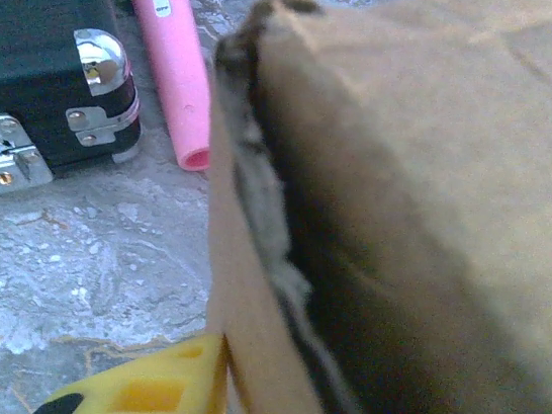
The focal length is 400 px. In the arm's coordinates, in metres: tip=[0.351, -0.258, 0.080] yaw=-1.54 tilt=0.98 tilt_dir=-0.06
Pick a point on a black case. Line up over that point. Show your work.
Black case: pixel (3, 42)
Where the gripper would land: (234, 383)
Offset right in the image ≈ -0.082 m
Offset up in the image ≈ 0.091 m
Image right, in the arm's axes = (cos(yaw), sin(yaw)) = (cos(-1.54), sin(-1.54)) = (0.031, -1.000)
Image up, in the arm's axes = (-sin(yaw), cos(yaw)) = (1.000, 0.031)
Move = offset right * image right + offset up * image up = -0.082 * (0.031, -1.000) + 0.091 * (1.000, 0.031) = (0.088, 0.085) m
New position = tip + move = (0.351, -0.258) + (0.088, 0.085) = (0.439, -0.173) m
Length of the move = sqrt(0.088^2 + 0.085^2) = 0.122 m
Lined up before the move (within 0.02 m)? 0.122 >= 0.02, so no
